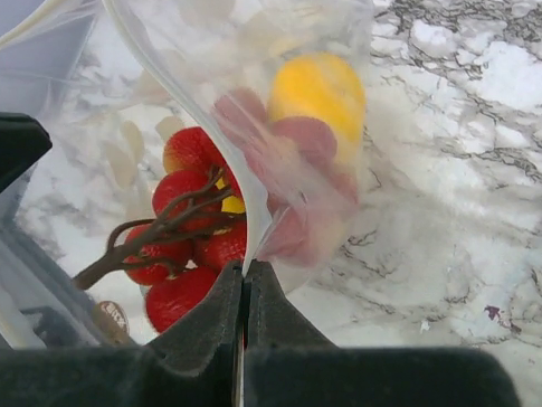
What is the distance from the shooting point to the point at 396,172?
0.335 m

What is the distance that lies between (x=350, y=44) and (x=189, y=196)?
226 mm

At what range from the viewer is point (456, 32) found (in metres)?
0.326

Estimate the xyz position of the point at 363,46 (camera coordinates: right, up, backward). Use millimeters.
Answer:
(76, 128, -360)

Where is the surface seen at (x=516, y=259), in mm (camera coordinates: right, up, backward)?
(164, -38, -290)

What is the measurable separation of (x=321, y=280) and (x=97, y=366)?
33.0 centimetres

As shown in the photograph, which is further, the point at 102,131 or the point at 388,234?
the point at 102,131

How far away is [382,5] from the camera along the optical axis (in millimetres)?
356

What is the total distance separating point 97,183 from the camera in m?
0.492

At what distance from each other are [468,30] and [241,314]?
1.013 feet

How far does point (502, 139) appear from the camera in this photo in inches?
11.94

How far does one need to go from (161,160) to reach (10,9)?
264mm

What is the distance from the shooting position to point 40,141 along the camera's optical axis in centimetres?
17.1

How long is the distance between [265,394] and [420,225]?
312 millimetres

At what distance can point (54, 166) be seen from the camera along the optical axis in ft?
1.749

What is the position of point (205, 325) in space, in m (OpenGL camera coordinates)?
(-0.013, -0.025, -0.088)

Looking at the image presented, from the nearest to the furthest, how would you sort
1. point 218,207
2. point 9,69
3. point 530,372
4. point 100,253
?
point 218,207 < point 530,372 < point 100,253 < point 9,69

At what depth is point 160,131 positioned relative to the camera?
45.5 centimetres

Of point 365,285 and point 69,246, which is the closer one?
point 365,285

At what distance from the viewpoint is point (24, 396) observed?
3.0 centimetres

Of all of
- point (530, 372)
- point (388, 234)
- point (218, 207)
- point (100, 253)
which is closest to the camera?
point (218, 207)

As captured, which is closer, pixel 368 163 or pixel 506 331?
pixel 506 331
